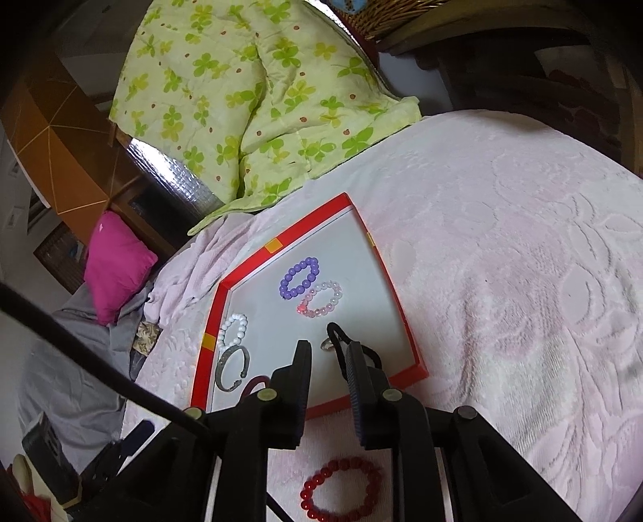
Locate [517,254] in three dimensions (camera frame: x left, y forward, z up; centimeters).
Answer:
(-16.6, 16.7, 2.5)

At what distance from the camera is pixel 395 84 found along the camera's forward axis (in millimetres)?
655

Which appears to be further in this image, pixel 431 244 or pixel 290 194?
pixel 290 194

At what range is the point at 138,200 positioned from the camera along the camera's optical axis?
0.79 metres

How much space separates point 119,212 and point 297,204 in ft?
2.59

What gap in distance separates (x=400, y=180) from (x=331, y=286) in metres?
0.20

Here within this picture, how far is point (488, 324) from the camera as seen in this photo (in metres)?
0.15

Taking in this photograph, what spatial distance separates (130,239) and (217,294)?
0.64 m

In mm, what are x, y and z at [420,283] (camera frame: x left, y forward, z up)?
(-84, 211, 0)

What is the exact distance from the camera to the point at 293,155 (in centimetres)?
65.9

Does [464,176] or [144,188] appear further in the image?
[144,188]

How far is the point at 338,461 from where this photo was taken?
14.7 cm

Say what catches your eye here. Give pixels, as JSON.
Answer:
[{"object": "pink bead bracelet", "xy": [322, 298]}, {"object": "red bead bracelet", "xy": [342, 488]}, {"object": "red-rimmed tray", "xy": [406, 333]}, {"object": "purple bead bracelet", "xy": [299, 277]}, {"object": "black hair tie", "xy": [335, 335]}]

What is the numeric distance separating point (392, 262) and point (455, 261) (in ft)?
0.21

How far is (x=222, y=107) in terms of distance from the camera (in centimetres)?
60.8

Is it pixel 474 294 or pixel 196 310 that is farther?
pixel 196 310

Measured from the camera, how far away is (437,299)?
0.630ft

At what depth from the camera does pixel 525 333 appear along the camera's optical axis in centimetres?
13.0
